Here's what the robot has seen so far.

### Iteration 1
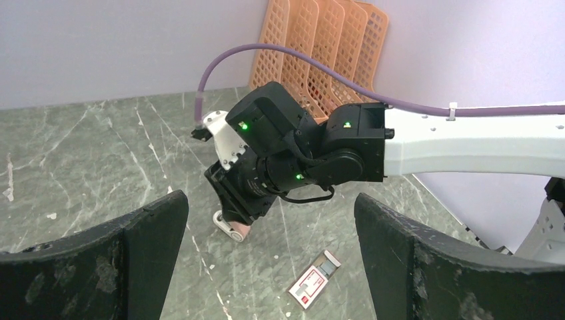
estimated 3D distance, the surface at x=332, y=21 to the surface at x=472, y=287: 78.0 cm

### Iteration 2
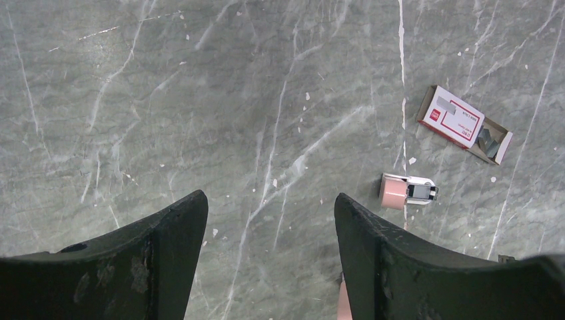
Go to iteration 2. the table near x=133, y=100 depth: 22.4 cm
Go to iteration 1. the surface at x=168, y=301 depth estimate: 41.2 cm
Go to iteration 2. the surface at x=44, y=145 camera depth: 21.2 cm
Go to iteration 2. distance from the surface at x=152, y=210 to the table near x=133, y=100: 8.9 cm
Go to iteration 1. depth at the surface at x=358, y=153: 27.8 cm
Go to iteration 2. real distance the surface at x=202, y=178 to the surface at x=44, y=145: 11.7 cm
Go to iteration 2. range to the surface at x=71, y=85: 21.2 cm
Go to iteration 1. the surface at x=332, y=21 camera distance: 73.1 cm
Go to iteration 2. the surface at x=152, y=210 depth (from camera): 23.5 cm
